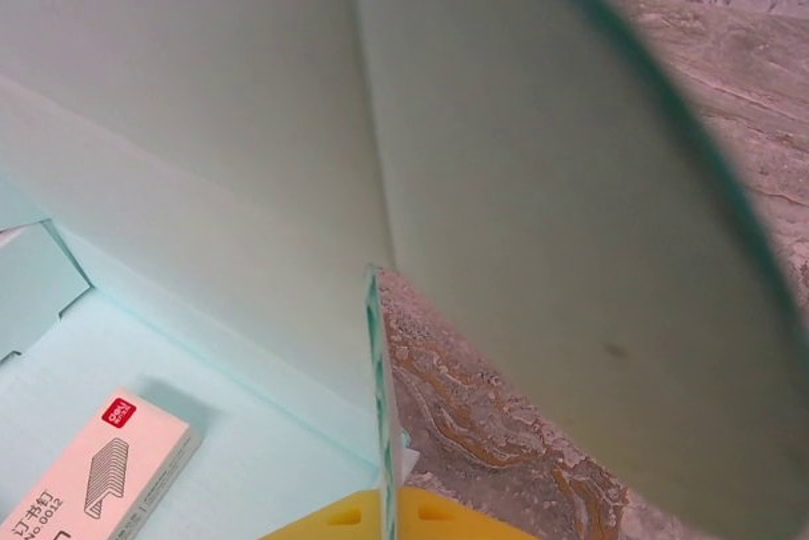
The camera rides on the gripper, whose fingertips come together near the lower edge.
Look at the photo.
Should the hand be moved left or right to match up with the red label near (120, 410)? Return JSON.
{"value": "left"}
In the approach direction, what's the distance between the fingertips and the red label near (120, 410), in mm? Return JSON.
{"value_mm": 71}
